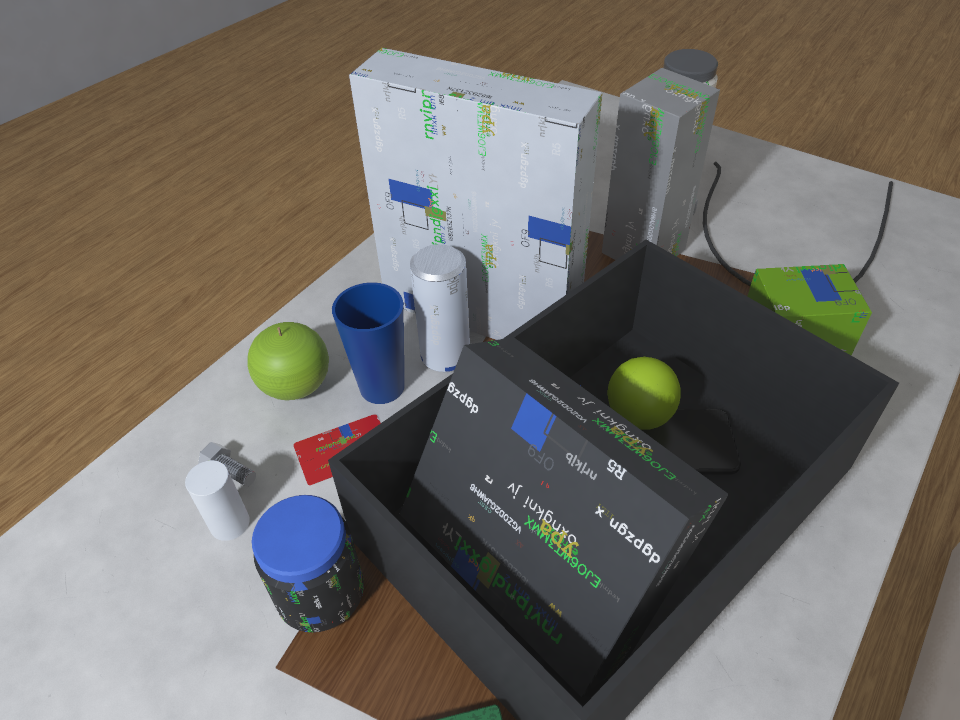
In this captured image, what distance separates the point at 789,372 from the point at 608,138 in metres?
0.532

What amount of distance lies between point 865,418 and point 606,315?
10.27 inches

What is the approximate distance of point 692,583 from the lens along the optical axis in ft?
2.085

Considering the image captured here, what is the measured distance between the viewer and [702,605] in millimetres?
531

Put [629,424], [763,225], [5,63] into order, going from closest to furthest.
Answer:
[629,424] → [763,225] → [5,63]

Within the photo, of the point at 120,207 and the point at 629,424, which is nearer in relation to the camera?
the point at 629,424

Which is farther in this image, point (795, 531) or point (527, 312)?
point (527, 312)

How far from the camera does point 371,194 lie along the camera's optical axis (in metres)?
0.766

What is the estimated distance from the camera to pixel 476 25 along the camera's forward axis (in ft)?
9.466

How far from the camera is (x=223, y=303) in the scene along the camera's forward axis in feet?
6.162

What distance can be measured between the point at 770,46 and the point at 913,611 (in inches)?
82.50

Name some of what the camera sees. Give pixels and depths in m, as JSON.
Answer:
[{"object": "bolt", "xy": [232, 464], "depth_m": 0.711}, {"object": "can", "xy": [440, 305], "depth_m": 0.733}]

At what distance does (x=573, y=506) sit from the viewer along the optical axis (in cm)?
53.3

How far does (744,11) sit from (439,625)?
2.953 meters

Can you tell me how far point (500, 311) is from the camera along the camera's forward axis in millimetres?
800

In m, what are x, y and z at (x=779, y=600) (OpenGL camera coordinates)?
(0.245, -0.196, -0.629)

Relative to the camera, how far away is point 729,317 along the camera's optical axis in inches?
28.30

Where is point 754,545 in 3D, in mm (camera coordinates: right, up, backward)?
(196, -132, -550)
